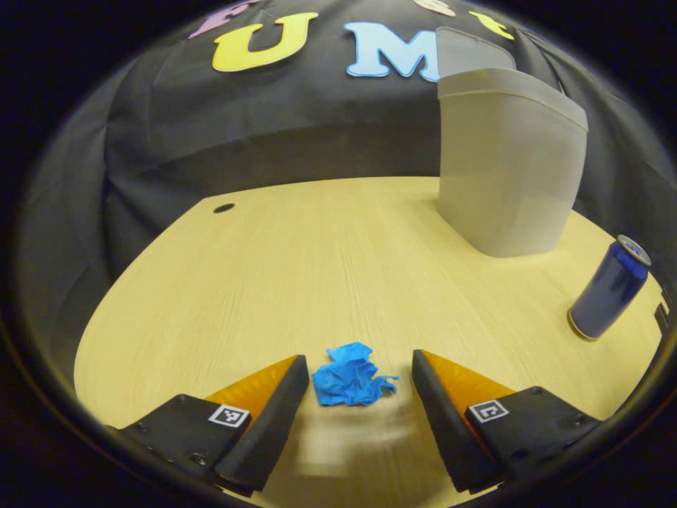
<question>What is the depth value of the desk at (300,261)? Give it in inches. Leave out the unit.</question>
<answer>11.2</answer>
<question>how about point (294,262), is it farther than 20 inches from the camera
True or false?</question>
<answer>false</answer>
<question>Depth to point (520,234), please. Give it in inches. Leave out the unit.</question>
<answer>9.2</answer>
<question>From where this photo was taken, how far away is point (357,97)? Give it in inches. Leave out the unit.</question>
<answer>19.8</answer>
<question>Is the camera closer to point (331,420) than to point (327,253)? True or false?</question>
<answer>true</answer>
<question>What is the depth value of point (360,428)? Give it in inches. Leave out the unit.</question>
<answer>4.1</answer>
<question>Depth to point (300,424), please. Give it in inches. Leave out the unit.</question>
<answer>4.3</answer>
